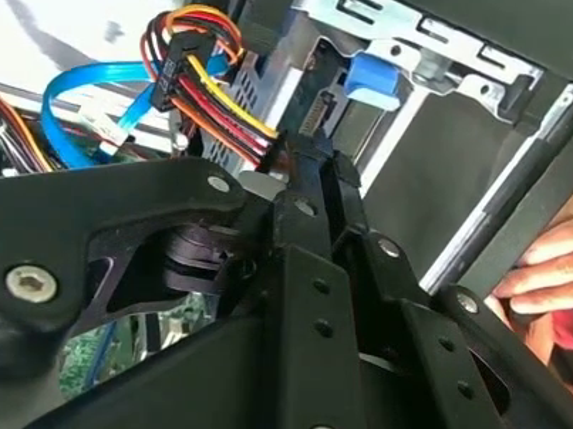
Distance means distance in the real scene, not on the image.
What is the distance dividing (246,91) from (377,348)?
0.130 metres

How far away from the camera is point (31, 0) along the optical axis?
0.277m

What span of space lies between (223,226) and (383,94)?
79mm

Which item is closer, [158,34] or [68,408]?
[68,408]

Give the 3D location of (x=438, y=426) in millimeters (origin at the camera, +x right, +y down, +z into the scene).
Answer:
(21, 29, 77)

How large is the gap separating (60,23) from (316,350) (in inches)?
10.61

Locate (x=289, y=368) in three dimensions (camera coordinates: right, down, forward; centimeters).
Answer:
(0.0, 1.9, 7.1)

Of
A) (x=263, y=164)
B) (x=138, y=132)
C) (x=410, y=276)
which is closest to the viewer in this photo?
(x=410, y=276)

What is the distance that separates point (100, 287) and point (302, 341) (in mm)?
38

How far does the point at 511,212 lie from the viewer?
19.6cm

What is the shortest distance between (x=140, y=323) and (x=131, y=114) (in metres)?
0.152

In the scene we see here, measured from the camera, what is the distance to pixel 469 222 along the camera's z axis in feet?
0.666

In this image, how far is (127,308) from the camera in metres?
0.104

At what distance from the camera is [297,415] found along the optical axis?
65 mm

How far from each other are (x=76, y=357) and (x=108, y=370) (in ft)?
0.189

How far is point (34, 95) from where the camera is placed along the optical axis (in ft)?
1.001

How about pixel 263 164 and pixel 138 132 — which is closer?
pixel 263 164

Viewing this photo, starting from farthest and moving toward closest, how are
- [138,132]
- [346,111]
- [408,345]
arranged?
[138,132] → [346,111] → [408,345]

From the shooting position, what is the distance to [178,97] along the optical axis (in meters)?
0.156

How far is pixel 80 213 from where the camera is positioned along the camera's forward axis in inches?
3.29

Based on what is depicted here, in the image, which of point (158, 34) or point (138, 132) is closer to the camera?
point (158, 34)

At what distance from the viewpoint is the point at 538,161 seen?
0.620 feet

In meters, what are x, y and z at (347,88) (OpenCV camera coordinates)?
(0.018, -0.037, 0.167)
